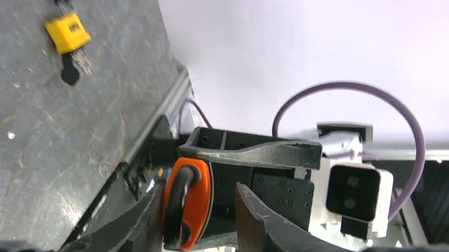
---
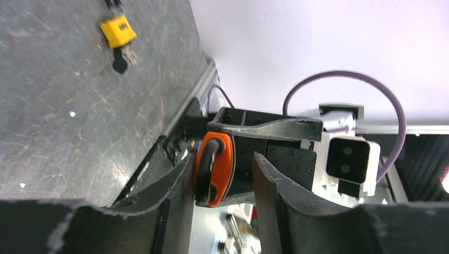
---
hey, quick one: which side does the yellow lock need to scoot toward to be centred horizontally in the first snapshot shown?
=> Right.
